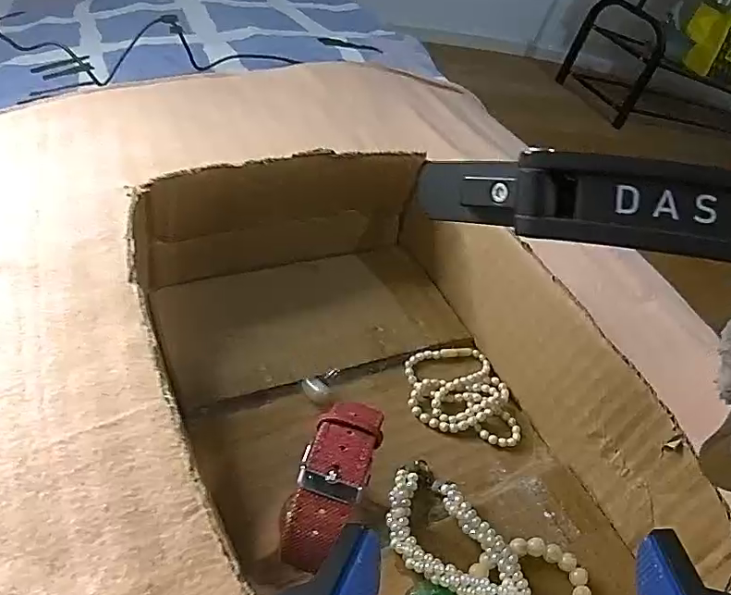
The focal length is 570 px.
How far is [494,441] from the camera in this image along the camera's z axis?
0.25m

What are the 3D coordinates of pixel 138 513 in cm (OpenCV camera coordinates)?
(-9.3, 7.8, 20.1)

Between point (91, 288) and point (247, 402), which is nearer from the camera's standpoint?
point (247, 402)

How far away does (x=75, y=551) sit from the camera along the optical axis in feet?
0.60

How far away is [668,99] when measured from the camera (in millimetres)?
2143

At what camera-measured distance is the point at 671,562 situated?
80mm

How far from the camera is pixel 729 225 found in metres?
0.09

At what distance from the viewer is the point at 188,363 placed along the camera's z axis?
25.1cm

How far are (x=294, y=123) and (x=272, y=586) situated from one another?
1.161ft

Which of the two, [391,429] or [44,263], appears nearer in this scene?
[391,429]

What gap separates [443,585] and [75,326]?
21.1 centimetres

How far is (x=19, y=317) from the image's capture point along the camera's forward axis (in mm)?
258

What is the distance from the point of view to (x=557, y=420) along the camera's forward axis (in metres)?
0.25

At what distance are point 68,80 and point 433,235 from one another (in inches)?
16.49

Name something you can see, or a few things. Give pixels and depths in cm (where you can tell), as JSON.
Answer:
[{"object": "small pearl strand", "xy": [462, 398]}, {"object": "single pearl", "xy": [319, 389], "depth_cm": 25.5}, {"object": "red watch strap", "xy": [333, 477], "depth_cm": 16.4}, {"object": "open cardboard box", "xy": [578, 365], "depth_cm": 24.4}]

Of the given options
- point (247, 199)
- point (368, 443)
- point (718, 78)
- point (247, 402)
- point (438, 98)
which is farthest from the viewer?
point (718, 78)

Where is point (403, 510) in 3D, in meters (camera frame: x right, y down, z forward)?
(0.013, 0.081, 0.208)

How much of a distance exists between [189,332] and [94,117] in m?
0.25
